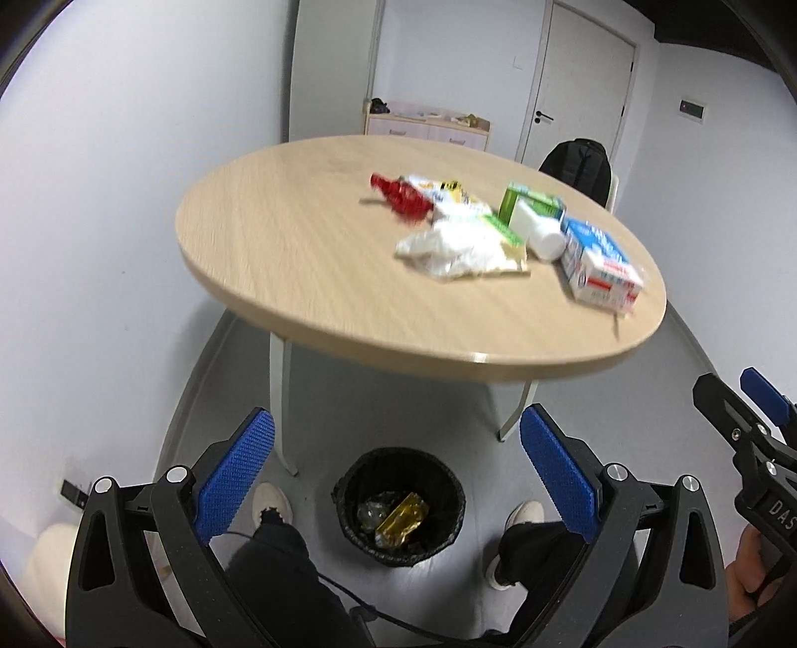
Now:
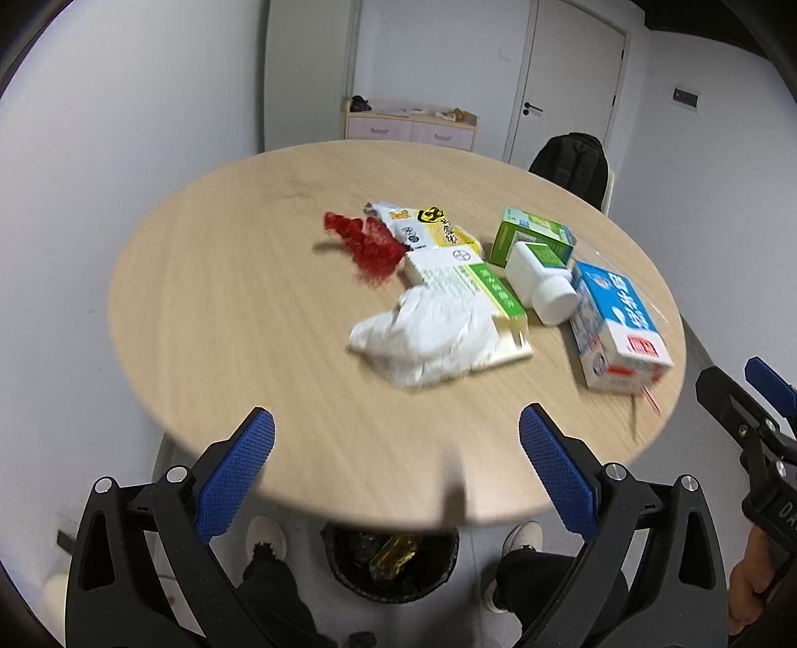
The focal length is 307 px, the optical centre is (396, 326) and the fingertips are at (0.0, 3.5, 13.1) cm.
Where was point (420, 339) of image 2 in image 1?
[450, 240]
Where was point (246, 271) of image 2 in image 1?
[306, 211]
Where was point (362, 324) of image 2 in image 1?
[406, 239]
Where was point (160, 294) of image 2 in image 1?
[229, 222]
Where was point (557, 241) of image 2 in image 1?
[550, 205]
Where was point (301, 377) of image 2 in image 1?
[360, 268]
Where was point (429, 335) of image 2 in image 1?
[456, 240]
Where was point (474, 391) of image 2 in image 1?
[488, 287]
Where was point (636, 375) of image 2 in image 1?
[613, 290]
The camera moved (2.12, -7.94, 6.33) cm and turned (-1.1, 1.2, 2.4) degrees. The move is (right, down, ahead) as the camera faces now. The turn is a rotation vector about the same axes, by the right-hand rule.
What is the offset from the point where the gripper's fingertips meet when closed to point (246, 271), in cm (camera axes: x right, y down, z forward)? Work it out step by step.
Match in image 1: (306, 211)
Lens distortion: too large to triangulate
Depth ~ 24.4 cm
Right of the camera ~ -13.2 cm
Down from the camera ~ -4.9 cm
From the fingertips = (right, down, depth) - fingertips = (-13.2, -4.9, 24.4) - (0.0, 3.5, 13.1) = (-13.2, -8.4, 11.3) cm
Between the fingers? no
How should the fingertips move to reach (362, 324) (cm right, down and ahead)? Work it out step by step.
Match in image 1: (406, 239)
Lens distortion: small
With the camera's turn undone = (406, 239) rotated by (1.1, -1.2, -2.4) degrees = (396, 232)
Parallax in y = 232 - 324 = -92 px
Pixels from centre = 232 - 326 = -94 px
Depth = (focal length * move down - pixels from centre * move ahead) / parallax = (307 * (-7.94) - (-94) * 6.33) / (-92) = (-2437.58 - (-595.02)) / (-92) = -1842.56 / (-92) = 20.0 cm
Right of the camera = (x - centre x) * depth / focal length = (362 - 396) * 20.0 / 307 = -2.2 cm
Down from the camera = (y - centre y) * depth / focal length = (324 - 326) * 20.0 / 307 = -0.1 cm
From the fingertips = (right, down, depth) - fingertips = (-2.2, -0.1, 20.0) - (0.0, 3.5, 13.1) = (-2.2, -3.6, 6.9) cm
Between the fingers? no
